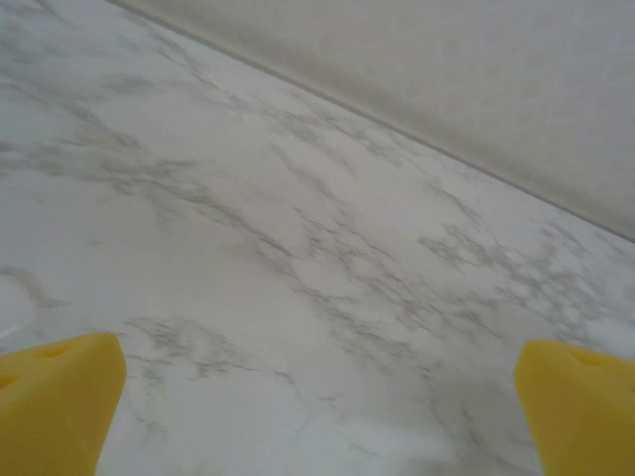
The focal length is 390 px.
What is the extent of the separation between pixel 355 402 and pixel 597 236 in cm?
57.4

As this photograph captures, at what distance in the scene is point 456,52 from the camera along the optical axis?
1.526ft

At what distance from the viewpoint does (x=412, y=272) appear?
0.426m

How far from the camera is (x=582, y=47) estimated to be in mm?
443

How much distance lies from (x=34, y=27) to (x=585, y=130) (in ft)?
2.208

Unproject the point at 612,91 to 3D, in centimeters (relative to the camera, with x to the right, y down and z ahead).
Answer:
(37.7, -18.5, 48.7)

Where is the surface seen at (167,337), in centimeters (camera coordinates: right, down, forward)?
(-10.8, 7.3, 28.5)

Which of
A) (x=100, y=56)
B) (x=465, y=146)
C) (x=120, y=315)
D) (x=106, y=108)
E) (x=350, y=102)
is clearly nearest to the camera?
(x=120, y=315)

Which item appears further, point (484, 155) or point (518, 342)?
point (484, 155)

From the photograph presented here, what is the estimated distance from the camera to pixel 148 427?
253 millimetres

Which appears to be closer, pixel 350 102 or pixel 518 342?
pixel 518 342

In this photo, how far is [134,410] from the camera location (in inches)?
10.02

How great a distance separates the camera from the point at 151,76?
39.6cm

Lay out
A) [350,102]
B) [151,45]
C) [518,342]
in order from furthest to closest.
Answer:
[350,102], [518,342], [151,45]

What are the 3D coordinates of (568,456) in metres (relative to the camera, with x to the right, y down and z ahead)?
(0.049, 0.043, 0.075)

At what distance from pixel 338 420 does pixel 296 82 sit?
16.00 inches

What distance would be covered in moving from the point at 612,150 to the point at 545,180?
9.8cm

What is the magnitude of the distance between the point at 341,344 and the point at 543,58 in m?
0.413

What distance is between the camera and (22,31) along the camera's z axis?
0.354 m

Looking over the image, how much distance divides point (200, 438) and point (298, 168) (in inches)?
10.77

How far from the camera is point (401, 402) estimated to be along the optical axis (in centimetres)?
34.4

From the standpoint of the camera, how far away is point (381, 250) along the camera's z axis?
1.380 feet

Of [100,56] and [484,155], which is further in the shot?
[484,155]
